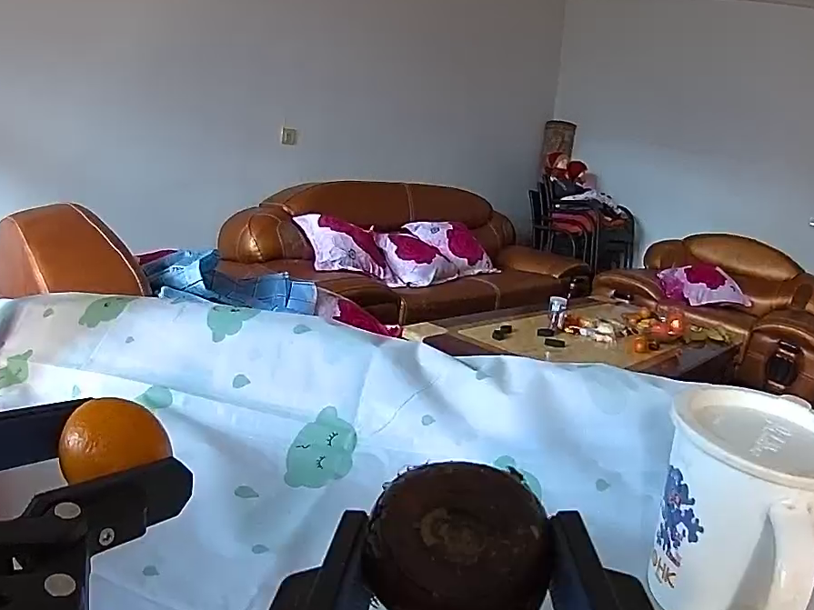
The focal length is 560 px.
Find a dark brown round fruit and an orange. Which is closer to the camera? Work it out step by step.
Dark brown round fruit: at (457, 550), depth ≈ 10.3 cm
Orange: at (109, 435), depth ≈ 14.1 cm
Depths: 10.3 < 14.1
Answer: dark brown round fruit
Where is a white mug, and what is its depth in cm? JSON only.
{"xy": [760, 472], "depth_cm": 18.8}
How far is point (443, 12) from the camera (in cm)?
316.2
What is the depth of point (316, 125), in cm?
281.5
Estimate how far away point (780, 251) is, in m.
3.442
